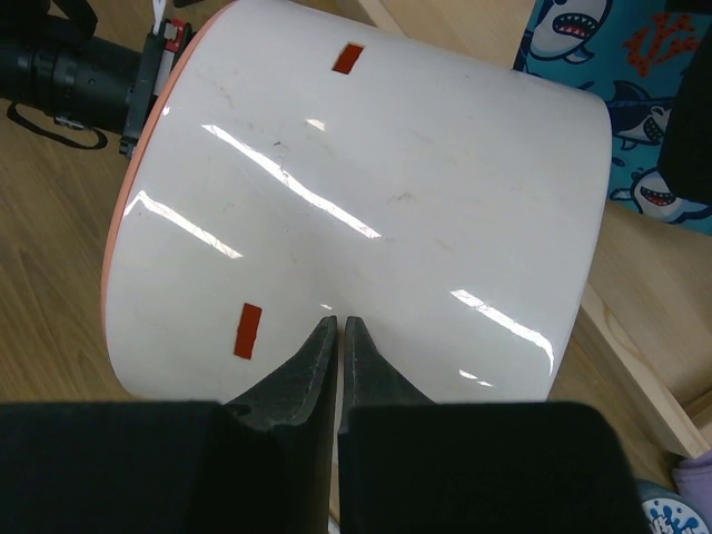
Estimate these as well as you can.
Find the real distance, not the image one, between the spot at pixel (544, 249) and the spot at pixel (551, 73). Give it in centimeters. 15.7 cm.
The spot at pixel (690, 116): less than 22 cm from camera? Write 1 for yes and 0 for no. 1
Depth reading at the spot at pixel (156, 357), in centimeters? 17.3 cm.
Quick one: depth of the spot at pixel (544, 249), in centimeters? 14.7 cm.
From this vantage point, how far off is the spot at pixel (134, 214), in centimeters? 15.9 cm.
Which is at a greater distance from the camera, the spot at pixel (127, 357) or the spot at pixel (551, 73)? The spot at pixel (551, 73).
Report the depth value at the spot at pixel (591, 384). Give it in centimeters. 37.6 cm.
